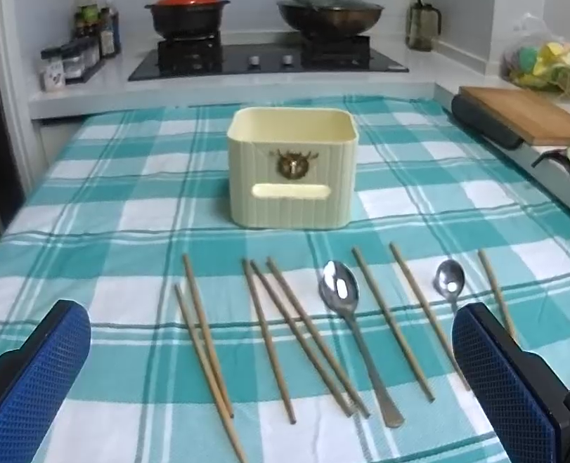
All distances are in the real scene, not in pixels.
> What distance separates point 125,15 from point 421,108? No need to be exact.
104 cm.
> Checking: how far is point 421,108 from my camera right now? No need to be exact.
99 cm.
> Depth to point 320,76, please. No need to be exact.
101 cm.
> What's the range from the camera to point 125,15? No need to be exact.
130 cm.
